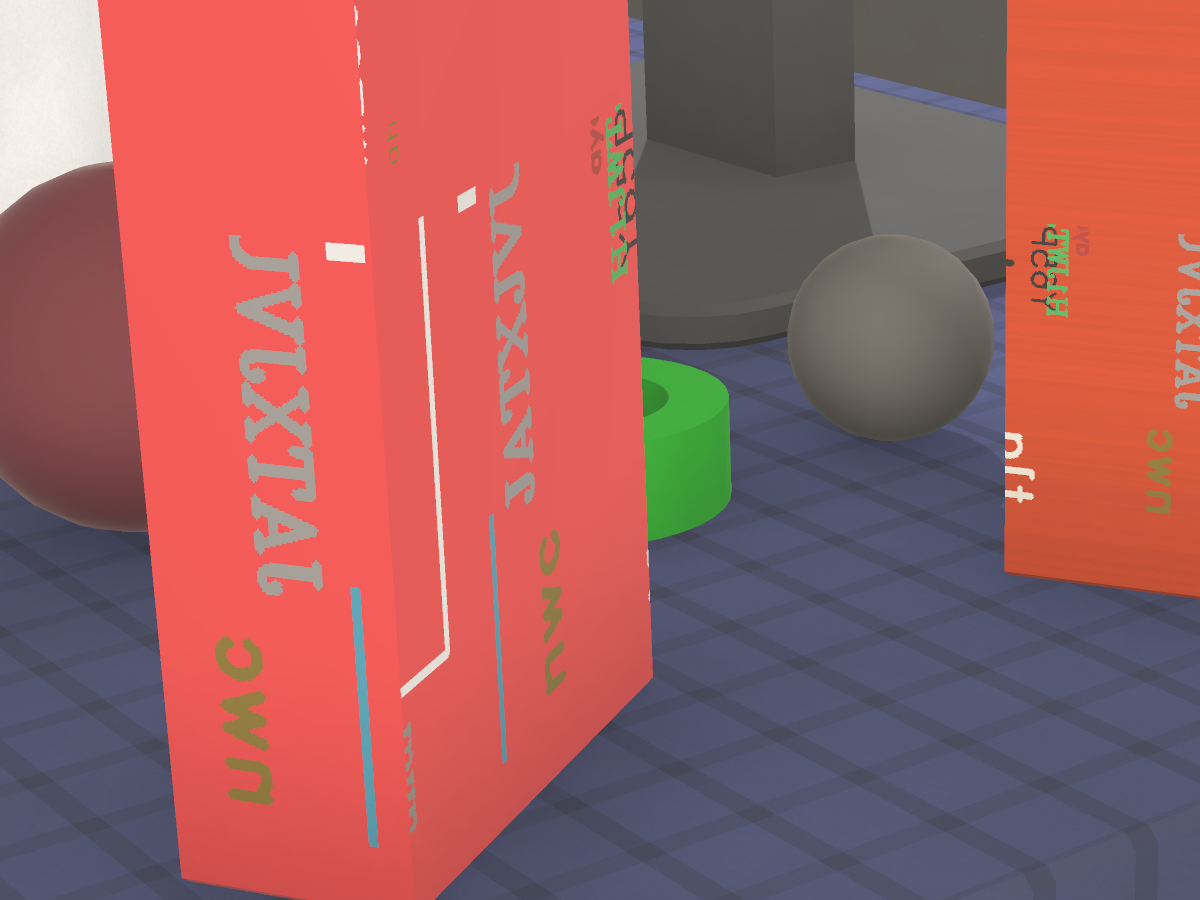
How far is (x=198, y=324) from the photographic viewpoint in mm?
394

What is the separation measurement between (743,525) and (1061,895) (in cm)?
14.3

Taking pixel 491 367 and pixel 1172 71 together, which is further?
pixel 1172 71

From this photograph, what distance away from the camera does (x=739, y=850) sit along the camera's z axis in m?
0.429

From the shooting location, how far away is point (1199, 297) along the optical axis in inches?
19.33

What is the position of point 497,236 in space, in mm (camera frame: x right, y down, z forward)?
(-14, -29, 415)

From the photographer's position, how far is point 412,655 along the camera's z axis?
1.321 feet

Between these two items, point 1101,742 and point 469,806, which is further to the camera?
point 1101,742

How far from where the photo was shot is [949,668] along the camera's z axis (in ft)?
1.594

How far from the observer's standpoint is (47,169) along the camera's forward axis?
2.262 feet

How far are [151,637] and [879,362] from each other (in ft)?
0.484

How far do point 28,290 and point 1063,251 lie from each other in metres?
0.177

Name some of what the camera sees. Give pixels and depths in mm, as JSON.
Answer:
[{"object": "ball", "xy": [890, 337], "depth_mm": 567}]

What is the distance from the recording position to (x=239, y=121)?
15.04 inches

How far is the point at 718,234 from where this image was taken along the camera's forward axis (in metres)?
0.700

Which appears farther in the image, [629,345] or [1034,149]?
[1034,149]

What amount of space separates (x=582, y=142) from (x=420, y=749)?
9.3 cm

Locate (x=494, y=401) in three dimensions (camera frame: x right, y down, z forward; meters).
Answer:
(-0.015, -0.007, 0.419)
